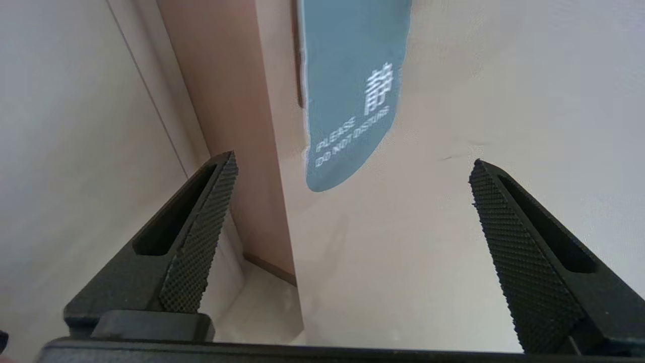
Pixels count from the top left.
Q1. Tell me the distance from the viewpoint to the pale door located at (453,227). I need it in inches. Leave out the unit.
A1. 13.0

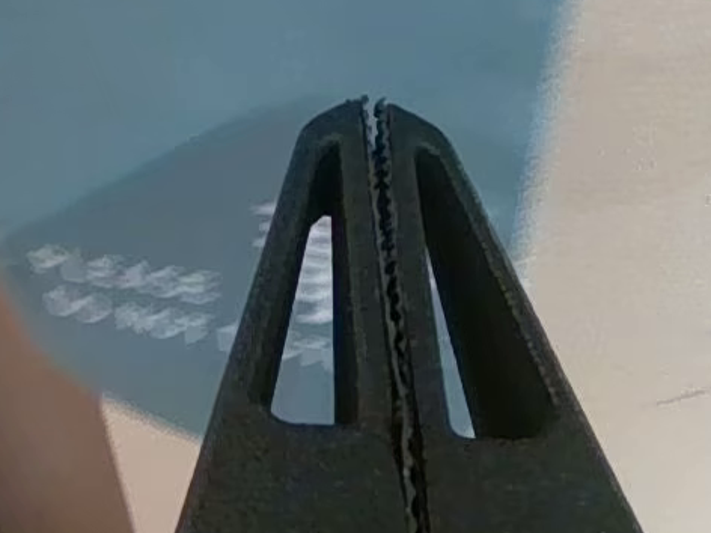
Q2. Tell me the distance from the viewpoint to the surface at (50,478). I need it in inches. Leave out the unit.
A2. 32.0

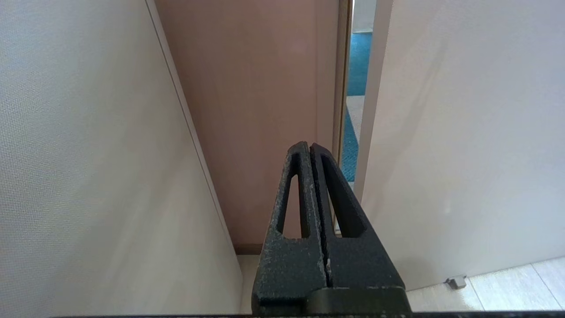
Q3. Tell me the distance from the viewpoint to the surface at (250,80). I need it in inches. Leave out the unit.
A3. 24.0

